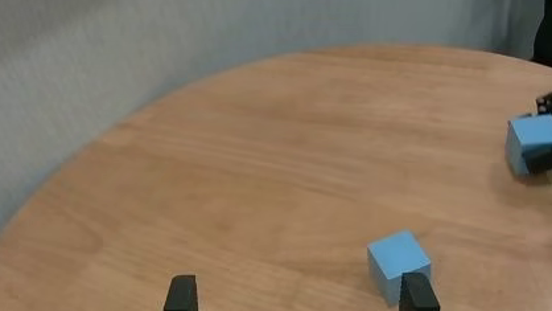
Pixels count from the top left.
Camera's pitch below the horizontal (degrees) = 41 deg
